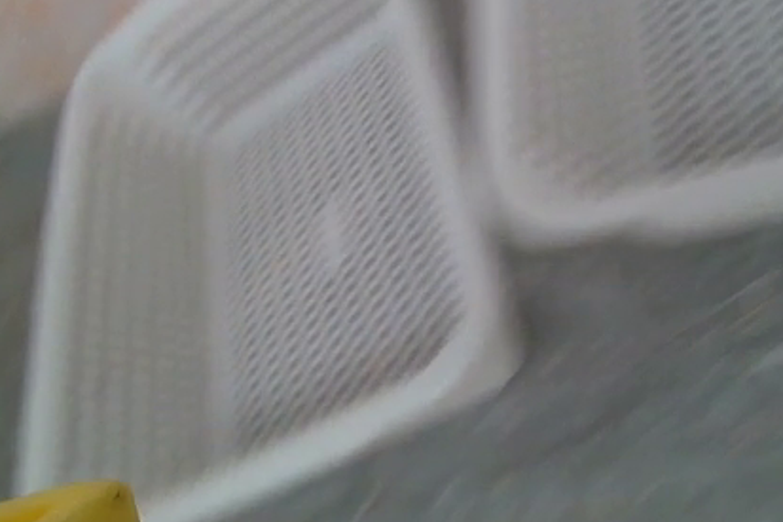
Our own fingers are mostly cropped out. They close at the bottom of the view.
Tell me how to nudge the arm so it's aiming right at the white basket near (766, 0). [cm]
right by 14.8, then up by 1.7
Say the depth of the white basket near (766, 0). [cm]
35.7
